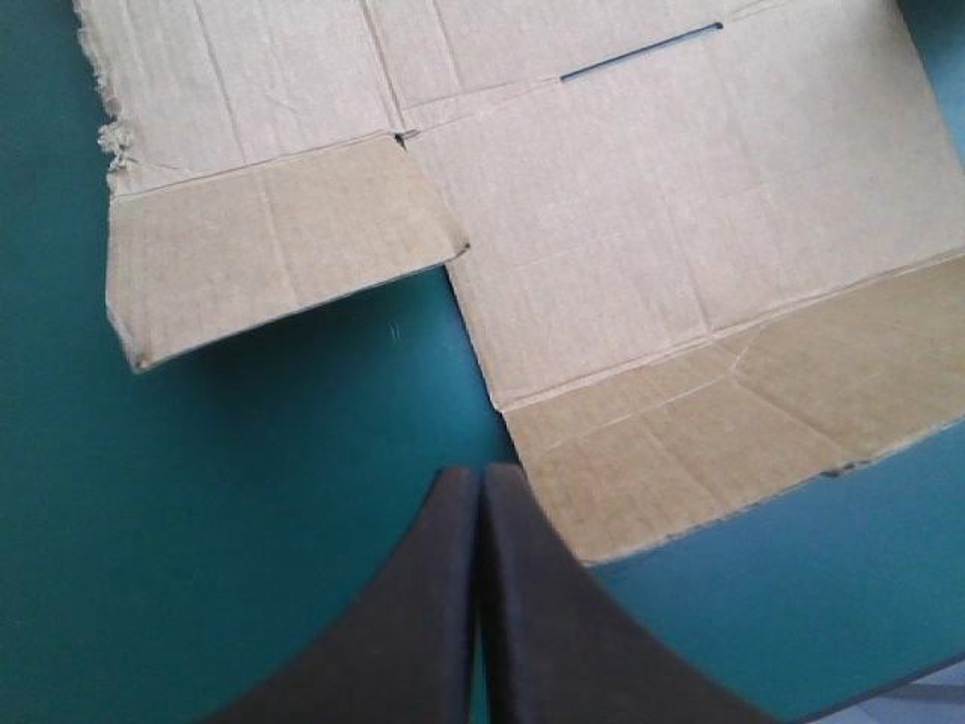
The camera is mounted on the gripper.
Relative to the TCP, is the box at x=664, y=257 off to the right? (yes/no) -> Yes
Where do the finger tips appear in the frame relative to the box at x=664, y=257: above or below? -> Below
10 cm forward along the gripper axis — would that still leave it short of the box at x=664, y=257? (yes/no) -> Yes
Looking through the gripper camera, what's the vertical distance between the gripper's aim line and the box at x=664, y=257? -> Up 0.5 cm
